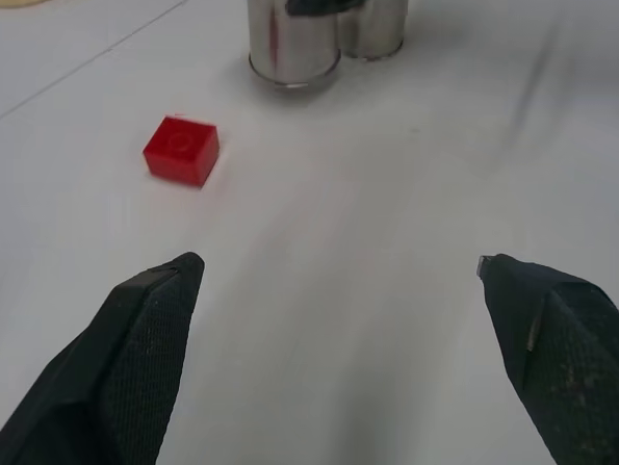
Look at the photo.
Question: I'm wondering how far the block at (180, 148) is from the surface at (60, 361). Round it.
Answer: 18 cm

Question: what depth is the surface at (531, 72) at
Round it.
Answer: 30 cm

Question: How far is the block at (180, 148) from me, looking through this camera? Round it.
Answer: 23 cm

